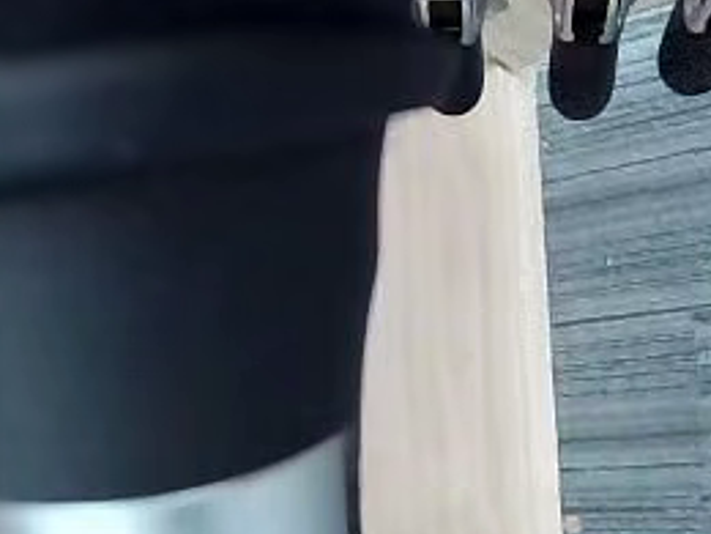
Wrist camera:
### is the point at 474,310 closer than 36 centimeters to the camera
nope

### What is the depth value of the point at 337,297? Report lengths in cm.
The point at 337,297 sits about 6.0 centimeters away.

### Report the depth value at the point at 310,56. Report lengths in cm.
5.3 centimeters or so.

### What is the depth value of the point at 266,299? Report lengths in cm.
Roughly 5.6 centimeters.

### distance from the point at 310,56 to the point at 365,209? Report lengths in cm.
Close to 1.3 centimeters.

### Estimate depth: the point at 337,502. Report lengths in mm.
Its depth is about 63 millimeters.

